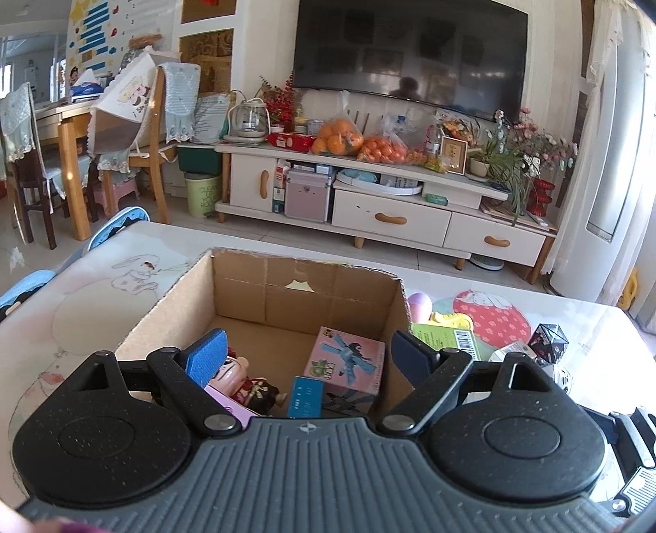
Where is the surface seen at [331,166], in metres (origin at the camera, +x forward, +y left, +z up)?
(1.516, -0.093, 0.567)

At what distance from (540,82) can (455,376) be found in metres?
2.16

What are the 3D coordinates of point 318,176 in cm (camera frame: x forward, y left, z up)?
(150.3, -2.9, 50.7)

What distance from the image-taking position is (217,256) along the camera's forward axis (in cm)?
33.6

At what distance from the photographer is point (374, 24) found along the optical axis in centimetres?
126.0

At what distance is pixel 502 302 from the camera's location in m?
0.44

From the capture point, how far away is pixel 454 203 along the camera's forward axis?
5.005 ft

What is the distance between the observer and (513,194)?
1.48 meters

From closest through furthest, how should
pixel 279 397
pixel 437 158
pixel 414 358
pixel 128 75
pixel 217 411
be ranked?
pixel 217 411 < pixel 414 358 < pixel 279 397 < pixel 128 75 < pixel 437 158

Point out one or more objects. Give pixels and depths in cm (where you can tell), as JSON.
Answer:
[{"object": "pink picture box", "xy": [349, 361], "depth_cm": 28.9}, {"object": "TV cabinet", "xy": [390, 213], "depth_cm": 154.7}, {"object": "small blue box", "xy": [304, 396]}, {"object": "open cardboard box", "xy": [287, 287], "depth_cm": 33.7}]

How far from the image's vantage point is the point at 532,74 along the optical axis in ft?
3.93

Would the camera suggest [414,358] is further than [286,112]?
No

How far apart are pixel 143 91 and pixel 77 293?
55.12 inches

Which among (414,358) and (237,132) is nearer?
(414,358)

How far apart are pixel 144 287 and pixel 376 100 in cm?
163.4

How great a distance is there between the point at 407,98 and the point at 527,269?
49.93 inches

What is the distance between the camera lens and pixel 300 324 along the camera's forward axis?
0.36 metres

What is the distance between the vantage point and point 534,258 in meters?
1.49
